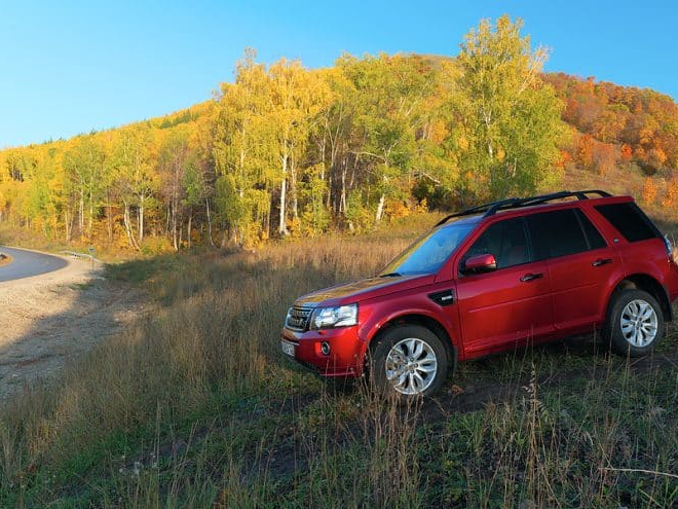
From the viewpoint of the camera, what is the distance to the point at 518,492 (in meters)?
2.99

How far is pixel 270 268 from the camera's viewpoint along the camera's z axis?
16299 mm

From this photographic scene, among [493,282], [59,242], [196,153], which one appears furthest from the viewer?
[59,242]

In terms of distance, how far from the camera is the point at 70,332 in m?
16.7

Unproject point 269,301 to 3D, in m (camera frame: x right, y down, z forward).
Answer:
(-1.31, 0.90, 9.61)

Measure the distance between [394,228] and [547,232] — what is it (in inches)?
1291

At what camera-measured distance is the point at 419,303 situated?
4.92 m

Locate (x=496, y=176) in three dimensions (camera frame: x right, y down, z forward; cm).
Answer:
(990, -490, 3156)

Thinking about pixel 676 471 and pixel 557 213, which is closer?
pixel 676 471

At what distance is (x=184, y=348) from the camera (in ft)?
24.2

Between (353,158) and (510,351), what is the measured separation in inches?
1606

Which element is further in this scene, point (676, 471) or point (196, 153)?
point (196, 153)

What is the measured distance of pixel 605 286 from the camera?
553 cm

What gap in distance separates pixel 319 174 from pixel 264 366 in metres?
34.1

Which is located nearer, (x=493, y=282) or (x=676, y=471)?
(x=676, y=471)

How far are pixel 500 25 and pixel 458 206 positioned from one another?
17463mm

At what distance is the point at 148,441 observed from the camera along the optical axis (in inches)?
219

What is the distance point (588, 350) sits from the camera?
6.20 metres

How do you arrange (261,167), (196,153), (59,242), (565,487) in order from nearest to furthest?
(565,487) < (261,167) < (196,153) < (59,242)

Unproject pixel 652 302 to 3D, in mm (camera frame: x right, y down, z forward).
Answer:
(3585, 551, 5718)

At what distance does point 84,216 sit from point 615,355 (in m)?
71.4

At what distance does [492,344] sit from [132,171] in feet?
176

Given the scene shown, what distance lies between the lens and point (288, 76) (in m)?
38.1
